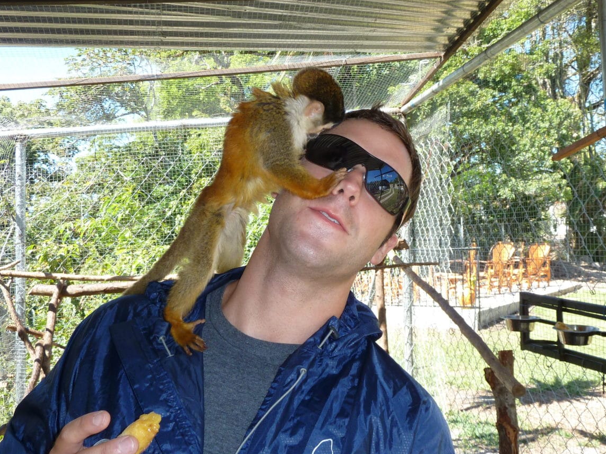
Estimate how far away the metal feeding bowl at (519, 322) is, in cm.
231.1
